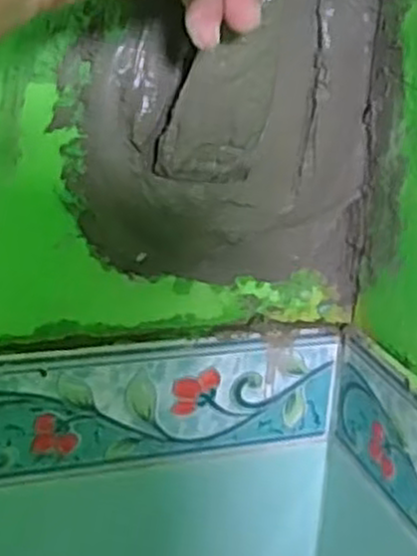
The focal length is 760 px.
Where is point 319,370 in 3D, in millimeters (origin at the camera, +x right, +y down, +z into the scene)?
(60, 49, 428)

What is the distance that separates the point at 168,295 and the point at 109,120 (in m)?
0.10

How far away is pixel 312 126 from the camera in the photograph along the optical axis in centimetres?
37.5

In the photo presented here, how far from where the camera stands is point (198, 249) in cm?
38.8

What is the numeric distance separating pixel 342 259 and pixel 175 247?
9.8 cm

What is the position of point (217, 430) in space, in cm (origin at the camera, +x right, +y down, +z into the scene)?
(0.4, 7.9, 42.1)

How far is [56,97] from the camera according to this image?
33.6 centimetres

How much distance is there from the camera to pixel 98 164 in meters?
0.35

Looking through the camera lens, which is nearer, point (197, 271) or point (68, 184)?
point (68, 184)

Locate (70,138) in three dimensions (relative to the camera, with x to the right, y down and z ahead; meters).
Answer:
(-0.064, -0.065, 0.346)

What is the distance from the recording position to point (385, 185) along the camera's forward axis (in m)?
0.38

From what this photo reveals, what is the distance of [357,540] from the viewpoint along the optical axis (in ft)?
1.41

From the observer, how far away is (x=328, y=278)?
0.42 m

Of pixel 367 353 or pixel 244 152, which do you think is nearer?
pixel 244 152

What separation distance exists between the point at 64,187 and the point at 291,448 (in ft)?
0.65

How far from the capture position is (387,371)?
38.8 centimetres

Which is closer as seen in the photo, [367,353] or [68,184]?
[68,184]

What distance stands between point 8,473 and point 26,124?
17.3cm

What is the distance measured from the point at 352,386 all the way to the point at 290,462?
6.2 cm

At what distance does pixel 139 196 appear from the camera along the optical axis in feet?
1.20

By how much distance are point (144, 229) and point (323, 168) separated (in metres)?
0.10
